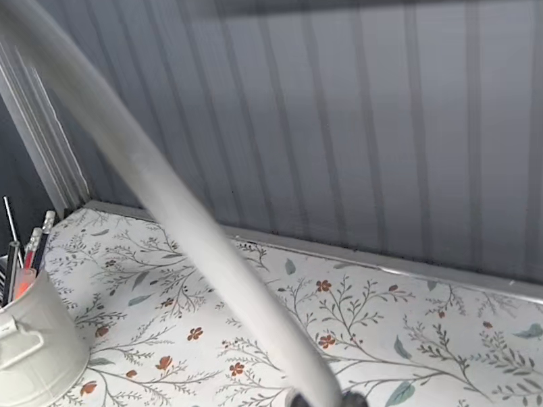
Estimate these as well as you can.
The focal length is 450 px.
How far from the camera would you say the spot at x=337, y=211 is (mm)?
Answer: 575
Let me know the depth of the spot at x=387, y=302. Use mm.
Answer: 474
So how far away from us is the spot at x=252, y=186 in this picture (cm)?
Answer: 64.2
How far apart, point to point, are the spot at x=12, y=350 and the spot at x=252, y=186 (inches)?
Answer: 12.3
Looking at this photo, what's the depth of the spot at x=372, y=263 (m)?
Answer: 0.526
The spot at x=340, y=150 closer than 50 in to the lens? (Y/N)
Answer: Y
